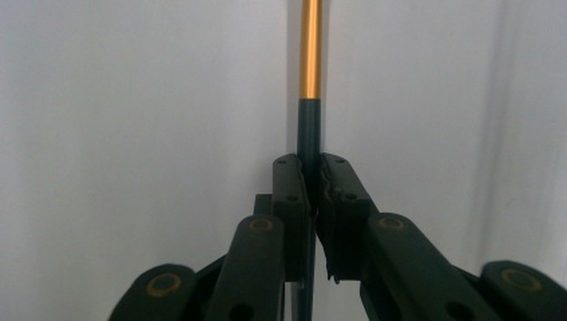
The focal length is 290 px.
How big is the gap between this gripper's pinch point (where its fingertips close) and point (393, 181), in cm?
3.4

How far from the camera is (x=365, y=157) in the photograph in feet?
0.365

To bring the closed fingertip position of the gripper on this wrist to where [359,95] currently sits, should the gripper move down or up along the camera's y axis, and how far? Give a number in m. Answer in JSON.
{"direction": "up", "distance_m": 0.030}

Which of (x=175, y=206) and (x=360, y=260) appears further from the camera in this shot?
(x=175, y=206)

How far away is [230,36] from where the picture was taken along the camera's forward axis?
10.5 cm

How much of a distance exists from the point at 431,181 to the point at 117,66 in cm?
12.6

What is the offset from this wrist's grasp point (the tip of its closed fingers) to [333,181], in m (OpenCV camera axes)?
(0.005, -0.001, -0.034)

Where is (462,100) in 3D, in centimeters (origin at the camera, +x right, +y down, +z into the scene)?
(6.6, -2.2, 10.7)

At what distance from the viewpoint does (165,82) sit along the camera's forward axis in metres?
0.108

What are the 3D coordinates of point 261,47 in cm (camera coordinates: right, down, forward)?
(-0.8, -4.1, 10.5)

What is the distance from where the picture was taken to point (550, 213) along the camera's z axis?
0.114 m

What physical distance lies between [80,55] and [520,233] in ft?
0.600

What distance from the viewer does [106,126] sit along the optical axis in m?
0.111

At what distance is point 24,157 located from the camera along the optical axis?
0.113 meters

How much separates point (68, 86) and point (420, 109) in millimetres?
132

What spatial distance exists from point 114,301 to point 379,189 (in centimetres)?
12.1

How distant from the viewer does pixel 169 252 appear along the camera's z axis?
0.119 m

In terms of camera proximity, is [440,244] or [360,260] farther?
[440,244]

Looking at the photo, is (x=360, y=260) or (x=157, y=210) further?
(x=157, y=210)

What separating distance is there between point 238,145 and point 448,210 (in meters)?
0.086

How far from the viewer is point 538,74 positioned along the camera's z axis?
4.14 inches

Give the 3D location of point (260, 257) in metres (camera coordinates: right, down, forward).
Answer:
(-0.004, 0.019, 0.056)

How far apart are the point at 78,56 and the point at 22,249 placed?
0.083 metres

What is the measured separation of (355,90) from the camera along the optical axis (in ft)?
0.352

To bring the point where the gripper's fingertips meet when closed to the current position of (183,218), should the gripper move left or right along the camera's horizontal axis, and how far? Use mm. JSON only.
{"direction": "left", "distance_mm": 49}
